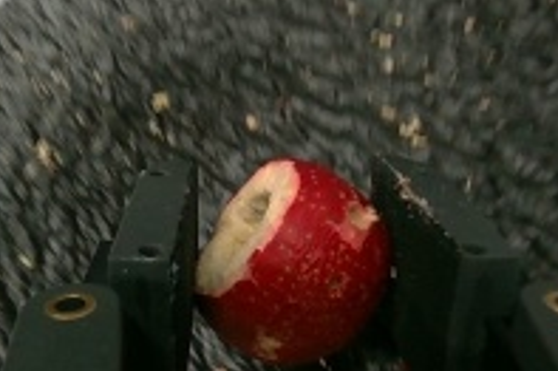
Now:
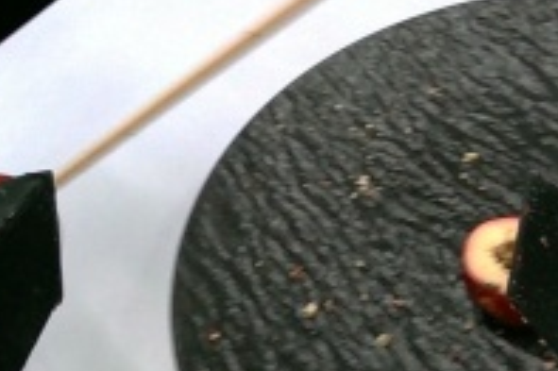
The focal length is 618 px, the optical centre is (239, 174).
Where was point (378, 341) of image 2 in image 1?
hidden
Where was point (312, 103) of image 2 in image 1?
out of view
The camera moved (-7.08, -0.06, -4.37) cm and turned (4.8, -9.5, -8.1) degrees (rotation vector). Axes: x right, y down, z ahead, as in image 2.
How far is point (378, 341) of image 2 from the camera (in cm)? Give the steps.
Match in image 1: hidden, so can't triangulate
Estimated depth ≈ 18.3 cm
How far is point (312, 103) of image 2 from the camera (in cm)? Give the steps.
Match in image 1: out of view, so can't triangulate
Estimated depth ≈ 25.1 cm
